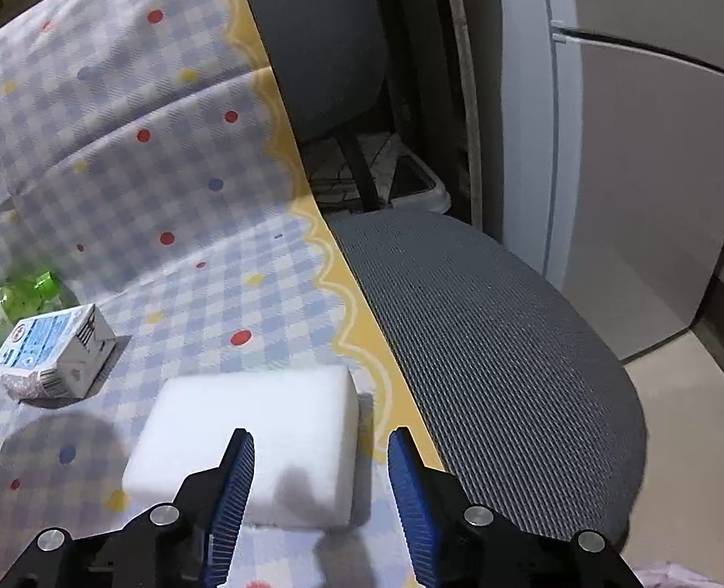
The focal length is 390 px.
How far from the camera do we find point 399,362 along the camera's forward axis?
0.21 metres

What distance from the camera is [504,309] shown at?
223mm

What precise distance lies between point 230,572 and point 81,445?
0.14 metres

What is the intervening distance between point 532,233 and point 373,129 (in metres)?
0.46

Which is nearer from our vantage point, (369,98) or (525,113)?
(369,98)

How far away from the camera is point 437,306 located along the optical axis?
0.24 metres

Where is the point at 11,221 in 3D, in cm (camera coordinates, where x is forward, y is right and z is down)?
(29.8, -37.3, -9.5)

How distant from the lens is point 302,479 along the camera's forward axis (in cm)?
13.4

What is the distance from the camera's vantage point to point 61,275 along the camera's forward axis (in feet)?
1.16

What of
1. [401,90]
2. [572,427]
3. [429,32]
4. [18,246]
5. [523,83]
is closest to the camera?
[572,427]

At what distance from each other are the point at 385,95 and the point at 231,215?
589mm

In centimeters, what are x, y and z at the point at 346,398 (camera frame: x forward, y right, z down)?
(16.3, -0.6, 4.4)

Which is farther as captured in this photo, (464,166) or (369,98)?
(464,166)

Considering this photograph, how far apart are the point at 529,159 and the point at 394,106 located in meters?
0.42

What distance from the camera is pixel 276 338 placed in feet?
0.81

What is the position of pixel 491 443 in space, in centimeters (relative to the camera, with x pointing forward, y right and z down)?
(16.0, 5.9, 6.4)

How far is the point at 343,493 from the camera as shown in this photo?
13.5 centimetres

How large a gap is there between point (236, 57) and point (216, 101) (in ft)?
0.15

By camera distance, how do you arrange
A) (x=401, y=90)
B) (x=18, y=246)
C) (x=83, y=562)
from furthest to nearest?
1. (x=401, y=90)
2. (x=18, y=246)
3. (x=83, y=562)

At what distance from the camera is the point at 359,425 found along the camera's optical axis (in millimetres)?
181

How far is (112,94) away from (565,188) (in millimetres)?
505

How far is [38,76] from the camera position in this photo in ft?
0.81

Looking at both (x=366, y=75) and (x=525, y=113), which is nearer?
(x=366, y=75)
